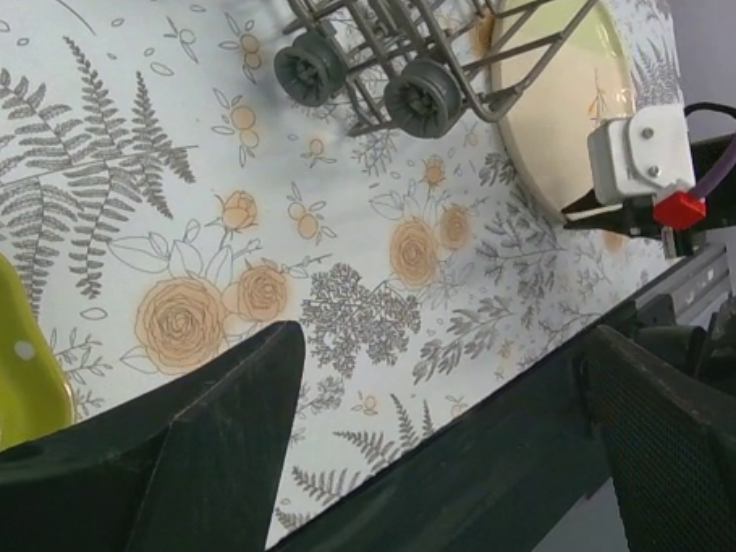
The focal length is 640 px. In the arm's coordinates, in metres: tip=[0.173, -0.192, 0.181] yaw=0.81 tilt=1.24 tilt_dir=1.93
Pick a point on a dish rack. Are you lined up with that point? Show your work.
Dish rack: at (418, 101)
Where the gripper would land if it went straight down: (126, 340)
Error right in the image ≈ 0.070 m
Error up in the image ≈ 0.098 m
Image right, in the arm's axes = (cos(yaw), sin(yaw)) = (cos(0.81), sin(0.81)) = (0.689, 0.724)
Image up, in the arm's axes = (-sin(yaw), cos(yaw)) = (-0.724, 0.689)
Move = error right × image right + error up × image up = 0.070 × (0.689, 0.724) + 0.098 × (-0.724, 0.689) = (-0.023, 0.118) m
Target = tip + move = (0.173, -0.192) + (-0.023, 0.118) = (0.150, -0.074) m
Distance to move = √((-0.023)² + 0.118²) = 0.120 m
Lined up (within 0.02 m)? 0.120 ≥ 0.02, so no
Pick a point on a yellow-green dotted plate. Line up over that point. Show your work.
Yellow-green dotted plate: at (4, 392)
Where the gripper would land if it went straight down: (126, 340)
Error right in the image ≈ -0.044 m
Error up in the image ≈ -0.018 m
Image right, in the arm's axes = (cos(yaw), sin(yaw)) = (cos(0.81), sin(0.81)) = (0.689, 0.724)
Image up, in the arm's axes = (-sin(yaw), cos(yaw)) = (-0.724, 0.689)
Move = error right × image right + error up × image up = -0.044 × (0.689, 0.724) + (-0.018) × (-0.724, 0.689) = (-0.017, -0.044) m
Target = tip + move = (0.173, -0.192) + (-0.017, -0.044) = (0.156, -0.236) m
Distance to move = √((-0.017)² + (-0.044)²) = 0.047 m
Lined up before moving (within 0.02 m)? 0.047 ≥ 0.02, so no
